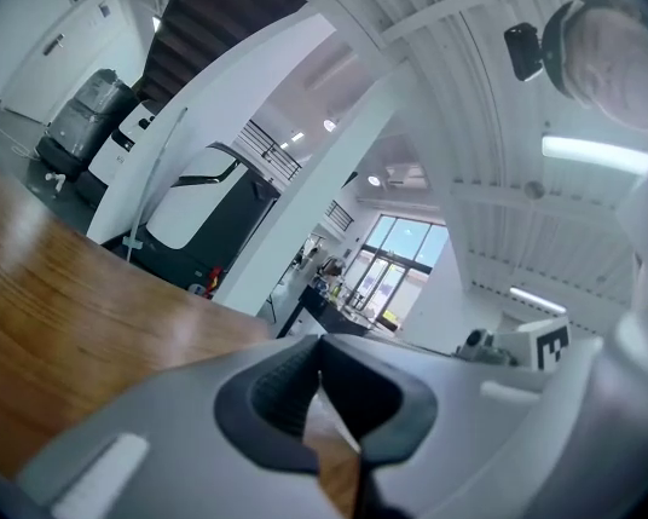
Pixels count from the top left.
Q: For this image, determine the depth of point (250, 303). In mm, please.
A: approx. 935 mm
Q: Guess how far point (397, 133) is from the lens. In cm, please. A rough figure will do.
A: approx. 443 cm
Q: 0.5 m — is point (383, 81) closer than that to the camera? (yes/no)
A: no
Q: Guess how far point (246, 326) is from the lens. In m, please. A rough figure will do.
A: approx. 0.52 m
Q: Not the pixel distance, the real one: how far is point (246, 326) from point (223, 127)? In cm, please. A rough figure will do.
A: approx. 219 cm
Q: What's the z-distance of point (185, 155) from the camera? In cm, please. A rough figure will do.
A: approx. 112 cm
